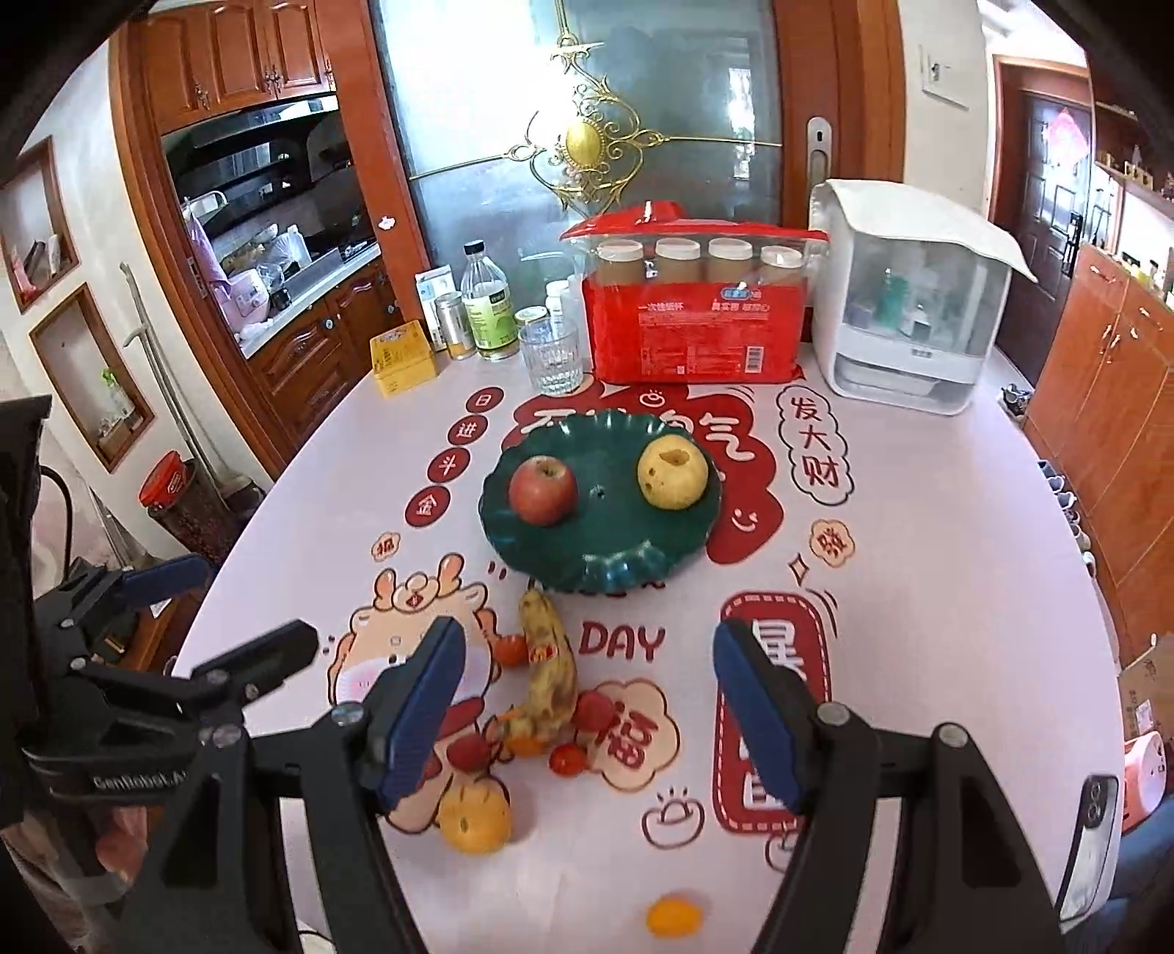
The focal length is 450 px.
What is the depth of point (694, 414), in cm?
54.6
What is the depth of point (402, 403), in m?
0.65
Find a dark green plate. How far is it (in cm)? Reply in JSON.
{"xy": [617, 544], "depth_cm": 41.9}
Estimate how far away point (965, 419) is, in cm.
48.7
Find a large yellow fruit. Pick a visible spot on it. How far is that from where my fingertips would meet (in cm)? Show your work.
Where the fingertips would meet: at (592, 628), depth ≈ 12.9 cm
Large yellow fruit: at (670, 472), depth ≈ 40.3 cm
Forward = object depth - fingertip depth = 40.3 - 12.9 = 27.4 cm
Right of the fingertips ≈ 7.3 cm
Down from the fingertips ≈ -6.7 cm
Total distance = sqrt(forward^2 + right^2 + down^2) = sqrt(27.4^2 + 7.3^2 + (-6.7)^2) = 29.1 cm
